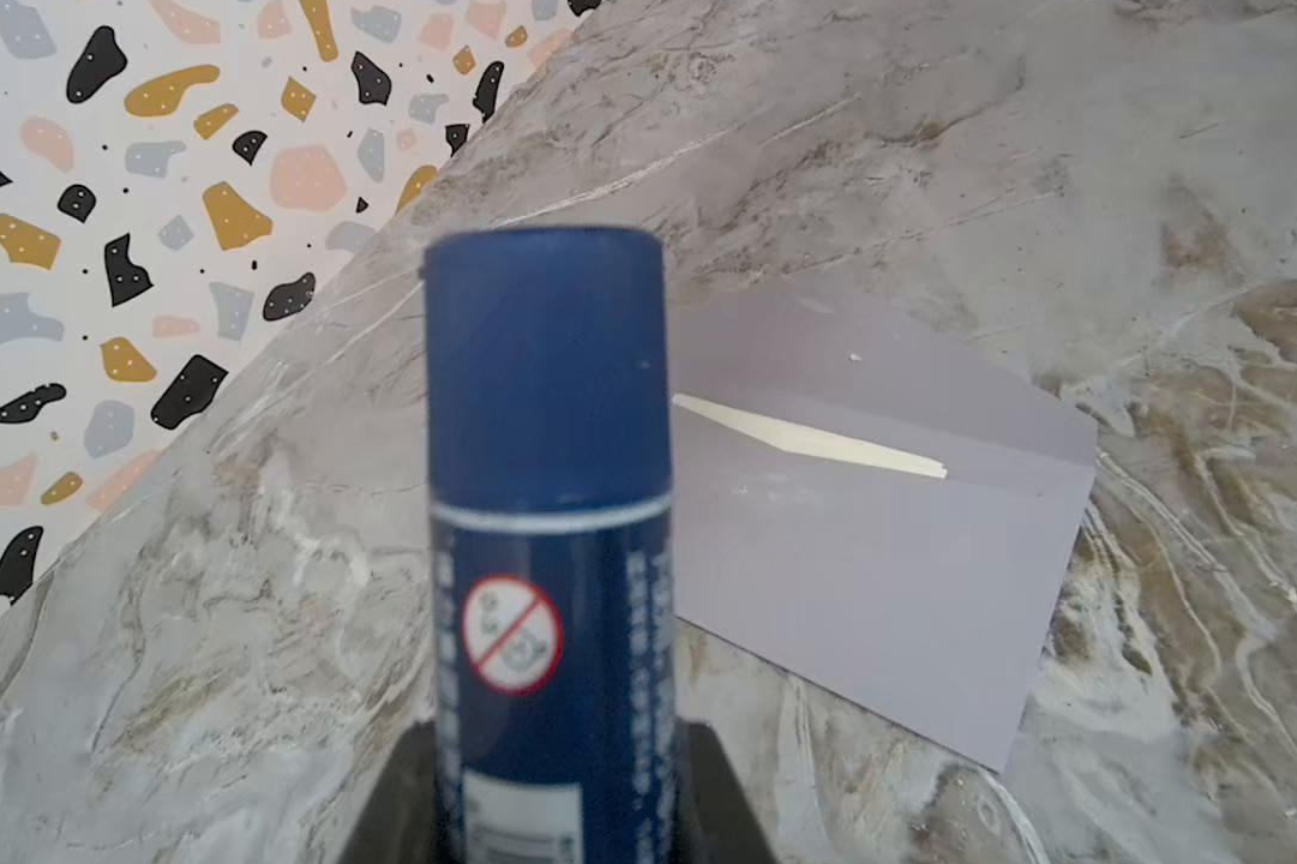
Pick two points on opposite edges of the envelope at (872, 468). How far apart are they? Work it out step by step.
Real size ≈ 15.6 cm
Edges: (777, 664), (940, 332)
Size in the image = √((940 - 777)² + (664 - 332)²) = 370 px
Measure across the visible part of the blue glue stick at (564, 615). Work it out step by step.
Real size ≈ 2.0 cm
Edges: (436, 619), (671, 613)
Size in the image = √((671 - 436)² + (619 - 613)²) = 235 px
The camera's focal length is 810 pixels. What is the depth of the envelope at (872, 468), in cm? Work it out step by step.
Distance = focal length × real size / size in the image = 810 × 15.6 / 370 = 34.2 cm
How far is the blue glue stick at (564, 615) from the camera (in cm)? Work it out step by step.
Distance = focal length × real size / size in the image = 810 × 2.0 / 235 = 6.9 cm
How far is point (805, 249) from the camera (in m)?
0.433
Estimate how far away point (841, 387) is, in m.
0.367
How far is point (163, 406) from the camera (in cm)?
60.0
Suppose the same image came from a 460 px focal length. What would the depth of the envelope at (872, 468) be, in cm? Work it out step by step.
Distance = focal length × real size / size in the image = 460 × 15.6 / 370 = 19.4 cm
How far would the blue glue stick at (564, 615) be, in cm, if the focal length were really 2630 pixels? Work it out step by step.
Distance = focal length × real size / size in the image = 2630 × 2.0 / 235 = 22.4 cm
